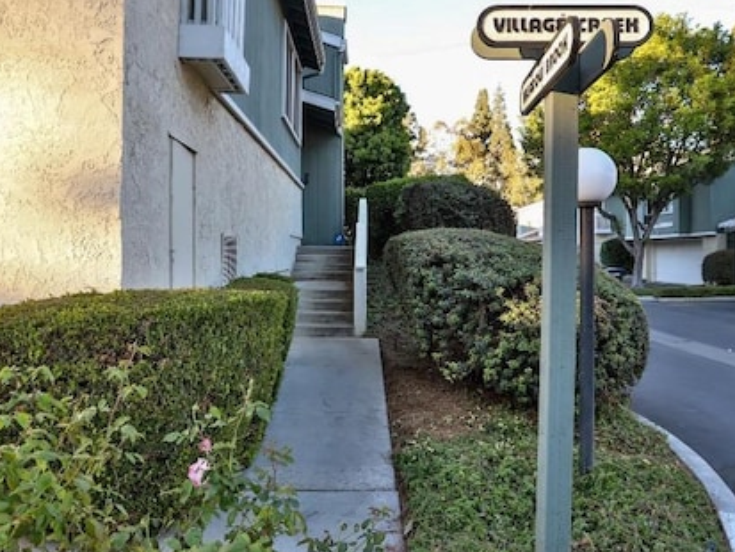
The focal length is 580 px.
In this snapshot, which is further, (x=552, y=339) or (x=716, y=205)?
(x=716, y=205)

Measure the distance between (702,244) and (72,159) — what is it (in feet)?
89.9

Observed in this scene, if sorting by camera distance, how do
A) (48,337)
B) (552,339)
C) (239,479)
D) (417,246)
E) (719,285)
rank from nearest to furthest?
(239,479) → (552,339) → (48,337) → (417,246) → (719,285)

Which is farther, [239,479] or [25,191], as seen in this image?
[25,191]

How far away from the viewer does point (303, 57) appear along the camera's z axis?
1199cm

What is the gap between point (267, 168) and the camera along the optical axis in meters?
8.36

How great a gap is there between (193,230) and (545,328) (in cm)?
350

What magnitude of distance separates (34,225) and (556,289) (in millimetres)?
3063

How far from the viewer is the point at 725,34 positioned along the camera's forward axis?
19.7m

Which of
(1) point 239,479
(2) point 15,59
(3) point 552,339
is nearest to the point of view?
(1) point 239,479

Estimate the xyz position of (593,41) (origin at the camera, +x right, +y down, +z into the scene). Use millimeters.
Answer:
(720, -749, 1851)

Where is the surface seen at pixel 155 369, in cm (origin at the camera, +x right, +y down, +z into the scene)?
(-101, 44, 272)

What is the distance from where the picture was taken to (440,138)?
162ft

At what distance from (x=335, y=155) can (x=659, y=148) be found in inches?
480

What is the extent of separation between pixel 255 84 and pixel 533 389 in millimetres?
5160

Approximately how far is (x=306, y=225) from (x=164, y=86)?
10487mm

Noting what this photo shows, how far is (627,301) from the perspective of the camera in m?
4.61

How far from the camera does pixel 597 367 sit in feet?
14.4

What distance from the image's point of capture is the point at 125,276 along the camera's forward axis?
3521mm

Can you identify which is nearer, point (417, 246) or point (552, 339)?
point (552, 339)

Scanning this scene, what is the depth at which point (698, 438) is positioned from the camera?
5.29 meters

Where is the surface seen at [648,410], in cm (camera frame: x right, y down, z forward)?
(292, 140, 617)

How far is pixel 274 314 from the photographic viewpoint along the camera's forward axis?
4224 millimetres
